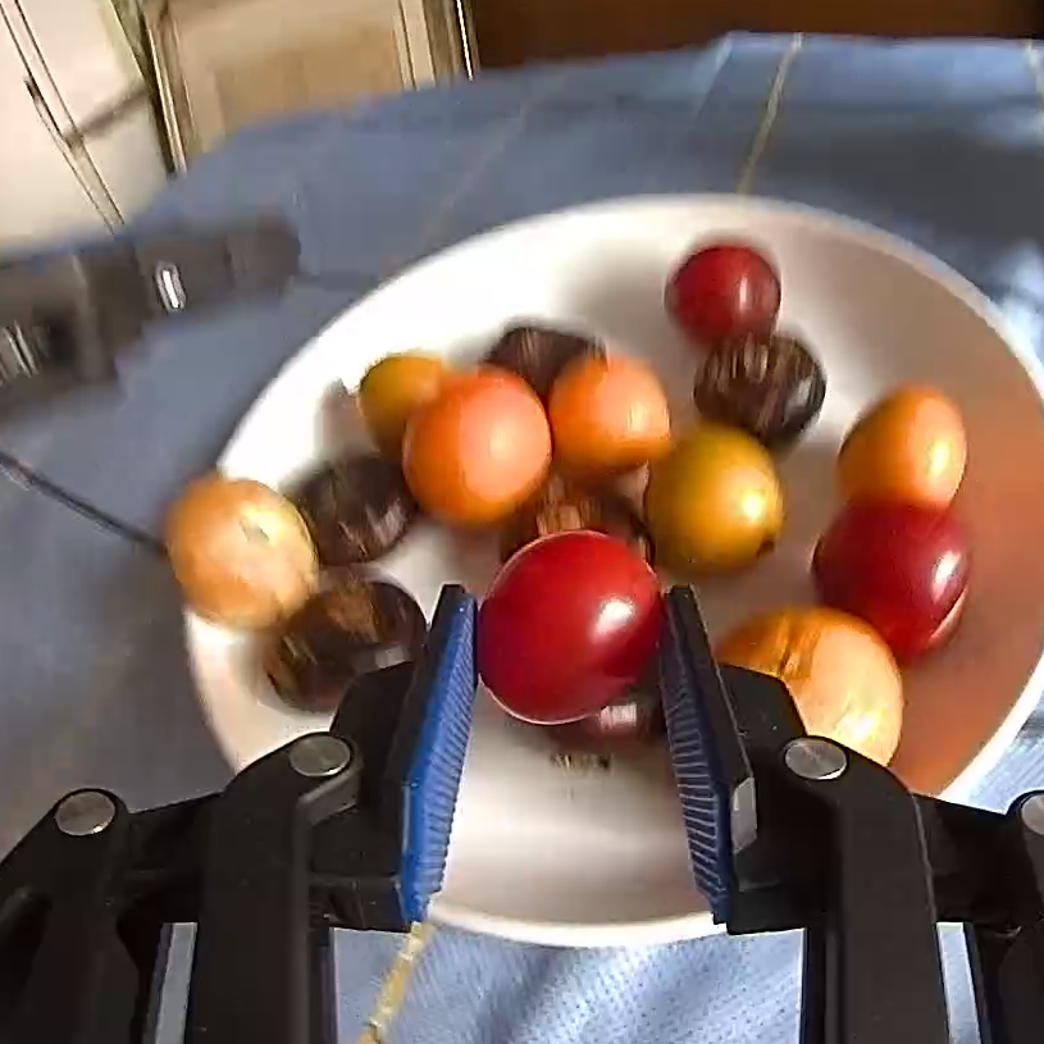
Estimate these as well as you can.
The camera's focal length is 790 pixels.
the small glossy red tomato seen at (575,615) est. width (meters) ... 0.03
more distant of the white plate / the small glossy red tomato seen at (575,615) ... white plate
